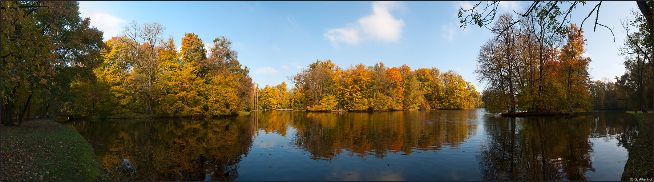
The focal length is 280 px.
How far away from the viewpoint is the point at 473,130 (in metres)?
18.3

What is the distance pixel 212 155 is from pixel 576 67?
1650 inches

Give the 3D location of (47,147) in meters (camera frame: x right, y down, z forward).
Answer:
(-9.69, 1.97, 9.85)

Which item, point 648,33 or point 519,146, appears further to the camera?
point 648,33

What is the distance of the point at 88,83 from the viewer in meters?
33.9

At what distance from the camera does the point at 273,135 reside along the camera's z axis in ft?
56.1

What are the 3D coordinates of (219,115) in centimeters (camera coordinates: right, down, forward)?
(-1547, 360, 4109)

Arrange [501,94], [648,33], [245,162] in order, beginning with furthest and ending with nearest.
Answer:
[501,94] > [648,33] > [245,162]

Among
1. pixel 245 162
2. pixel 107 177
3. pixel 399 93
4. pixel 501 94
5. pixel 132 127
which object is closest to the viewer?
pixel 107 177

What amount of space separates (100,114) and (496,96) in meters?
49.0

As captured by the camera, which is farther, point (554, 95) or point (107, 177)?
point (554, 95)

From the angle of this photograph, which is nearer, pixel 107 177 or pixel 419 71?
pixel 107 177

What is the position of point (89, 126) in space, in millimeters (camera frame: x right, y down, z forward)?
(-20303, 2998, 24297)

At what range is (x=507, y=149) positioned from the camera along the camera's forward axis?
11055 mm

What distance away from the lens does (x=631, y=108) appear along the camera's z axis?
56.4 metres

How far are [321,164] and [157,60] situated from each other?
3386 centimetres

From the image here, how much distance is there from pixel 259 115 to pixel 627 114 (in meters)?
51.2

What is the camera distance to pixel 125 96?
35062mm

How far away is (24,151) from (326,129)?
15.0 metres

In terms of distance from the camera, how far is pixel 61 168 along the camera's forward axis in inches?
286

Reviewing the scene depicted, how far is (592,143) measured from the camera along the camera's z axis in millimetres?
12164

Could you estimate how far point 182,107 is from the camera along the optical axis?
36156 millimetres

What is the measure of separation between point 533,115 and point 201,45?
4466 centimetres
